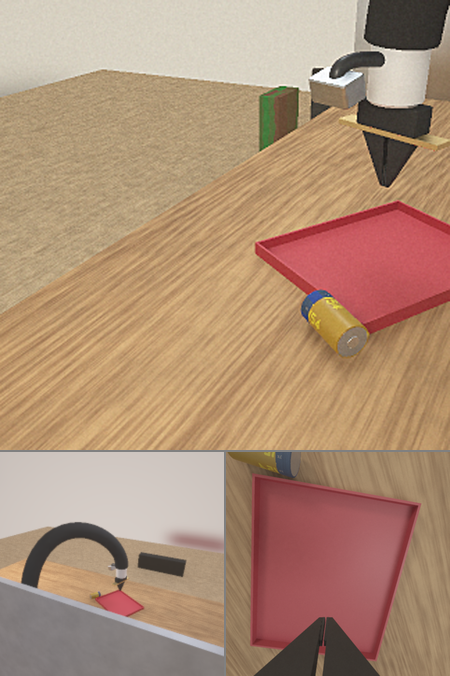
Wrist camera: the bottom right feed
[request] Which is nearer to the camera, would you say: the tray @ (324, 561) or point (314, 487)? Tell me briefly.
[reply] That would be point (314, 487).
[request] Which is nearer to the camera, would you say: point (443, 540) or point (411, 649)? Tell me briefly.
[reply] That would be point (443, 540).
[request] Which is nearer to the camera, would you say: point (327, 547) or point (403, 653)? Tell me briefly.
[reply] That would be point (327, 547).
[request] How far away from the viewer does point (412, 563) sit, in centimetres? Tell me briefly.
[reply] 19.7 centimeters or so.
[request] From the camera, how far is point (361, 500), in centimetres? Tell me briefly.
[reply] 17.4 centimeters.
